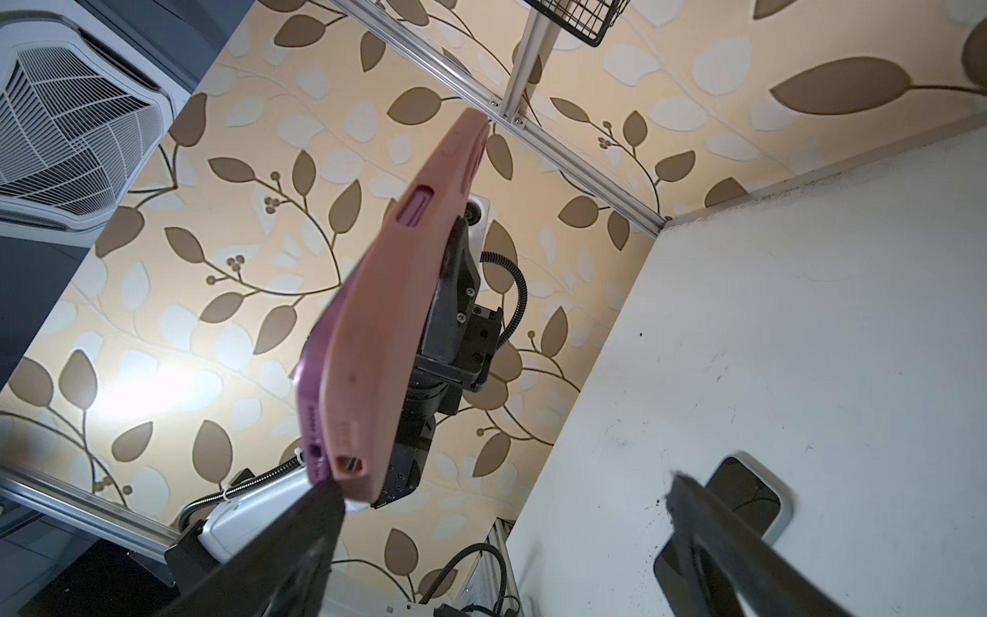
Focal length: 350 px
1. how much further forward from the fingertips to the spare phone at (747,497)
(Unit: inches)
5.9
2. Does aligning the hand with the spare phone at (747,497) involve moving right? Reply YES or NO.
YES.
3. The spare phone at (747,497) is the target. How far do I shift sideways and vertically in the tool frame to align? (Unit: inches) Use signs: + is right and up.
(8.9, -8.1)
